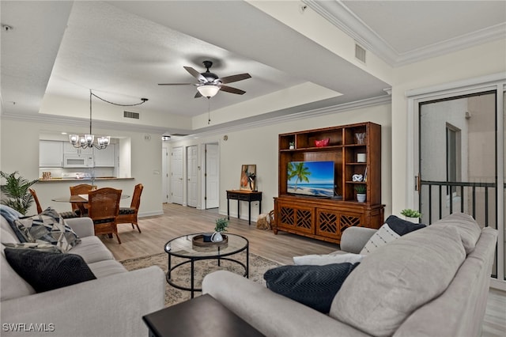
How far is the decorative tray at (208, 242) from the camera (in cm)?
295.6
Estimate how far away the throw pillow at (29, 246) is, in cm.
162.6
